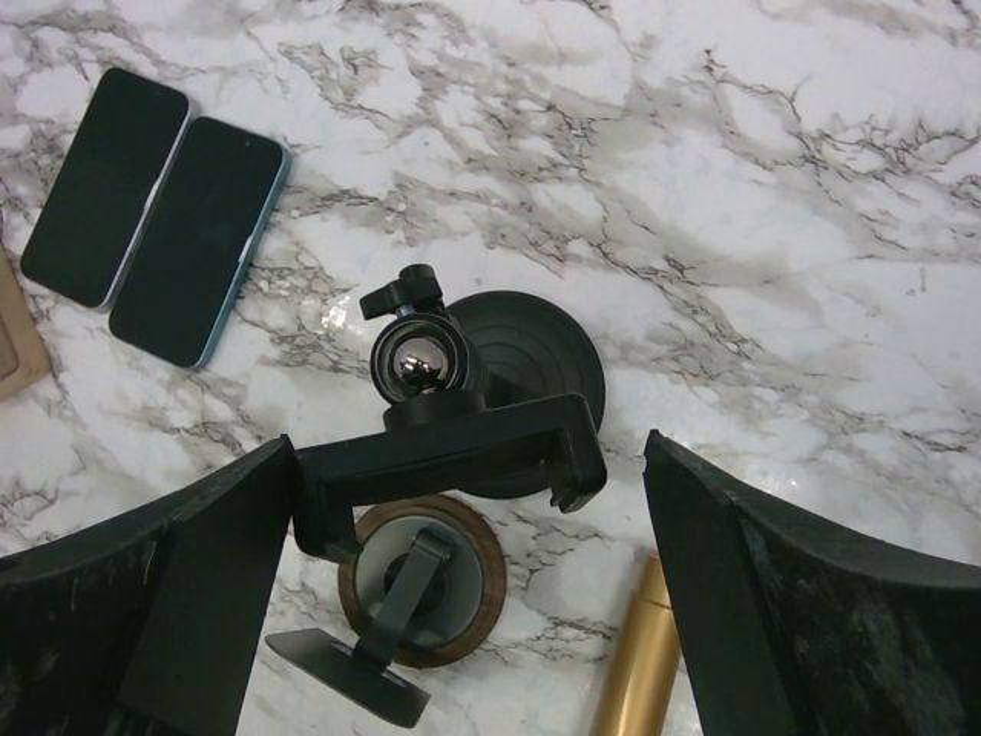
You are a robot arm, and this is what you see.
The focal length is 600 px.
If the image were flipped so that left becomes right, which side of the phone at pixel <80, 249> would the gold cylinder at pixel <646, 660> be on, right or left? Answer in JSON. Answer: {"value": "left"}
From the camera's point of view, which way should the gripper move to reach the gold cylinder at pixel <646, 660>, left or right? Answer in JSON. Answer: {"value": "right"}
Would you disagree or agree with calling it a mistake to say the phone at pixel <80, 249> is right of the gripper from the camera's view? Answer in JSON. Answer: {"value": "agree"}
